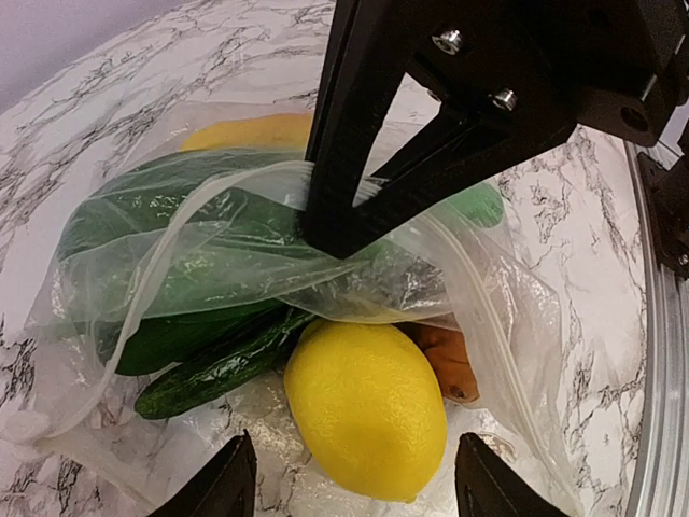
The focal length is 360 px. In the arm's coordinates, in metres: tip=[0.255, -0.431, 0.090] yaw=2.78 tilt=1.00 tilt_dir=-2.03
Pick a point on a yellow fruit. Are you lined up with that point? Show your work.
Yellow fruit: pixel (364, 397)
Spot straight below the gripper: (341, 459)
Error right in the picture ≈ 0.007 m
Error up in the picture ≈ 0.023 m
Picture right, in the arm's axes = (cos(yaw), sin(yaw)) = (cos(2.78), sin(2.78)) = (-0.935, 0.354)
Picture up, in the arm's axes = (-sin(yaw), cos(yaw)) = (-0.354, -0.935)
Move = error right · picture right + error up · picture up = 0.007 · (-0.935, 0.354) + 0.023 · (-0.354, -0.935) = (-0.015, -0.019) m
New position = tip + move = (0.255, -0.431) + (-0.015, -0.019) = (0.240, -0.450) m
Length of the move = √((-0.015)² + (-0.019)²) = 0.024 m
Lined up (within 0.02 m)? 0.024 ≥ 0.02, so no
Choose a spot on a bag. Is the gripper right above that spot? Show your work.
Bag: pixel (219, 245)
Spot straight below the gripper: (341, 459)
Error right in the picture ≈ -0.042 m
Error up in the picture ≈ 0.055 m
Picture right, in the arm's axes = (cos(yaw), sin(yaw)) = (cos(2.78), sin(2.78)) = (-0.935, 0.354)
Picture up, in the arm's axes = (-sin(yaw), cos(yaw)) = (-0.354, -0.935)
Move = error right · picture right + error up · picture up = -0.042 · (-0.935, 0.354) + 0.055 · (-0.354, -0.935) = (0.020, -0.066) m
New position = tip + move = (0.255, -0.431) + (0.020, -0.066) = (0.275, -0.497) m
Length of the move = √(0.020² + (-0.066)²) = 0.069 m
Lined up (within 0.02 m)? 0.069 ≥ 0.02, so no
